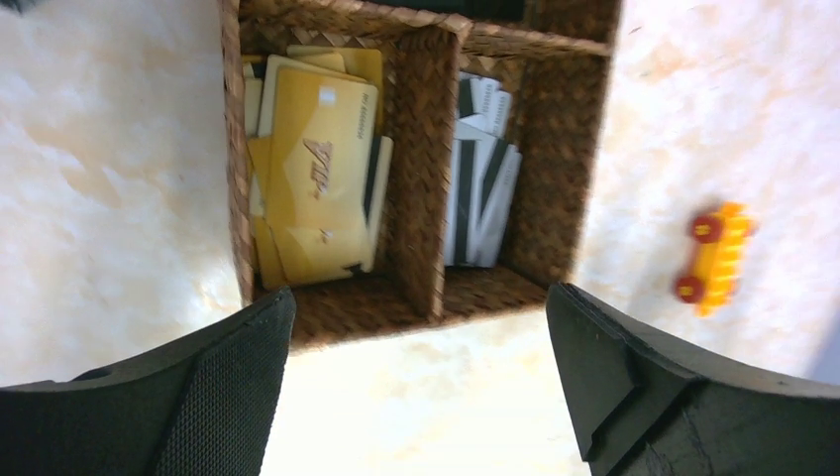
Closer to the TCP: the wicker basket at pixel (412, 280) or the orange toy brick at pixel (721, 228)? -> The wicker basket.
